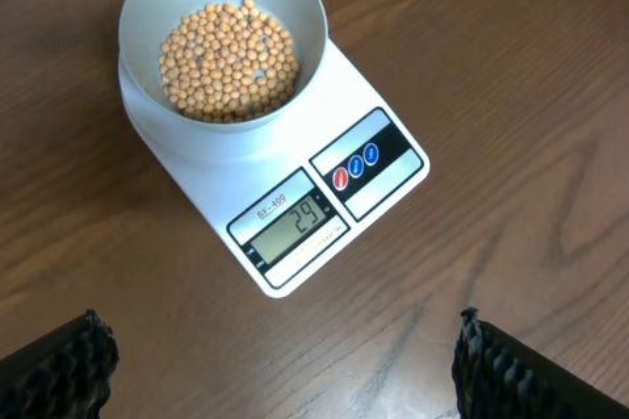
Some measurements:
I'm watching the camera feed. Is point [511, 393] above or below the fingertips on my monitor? below
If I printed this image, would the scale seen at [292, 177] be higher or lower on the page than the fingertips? higher
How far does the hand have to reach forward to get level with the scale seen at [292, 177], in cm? 19.9 cm
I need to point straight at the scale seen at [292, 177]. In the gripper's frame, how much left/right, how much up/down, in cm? 0.3 cm right / 4.8 cm down
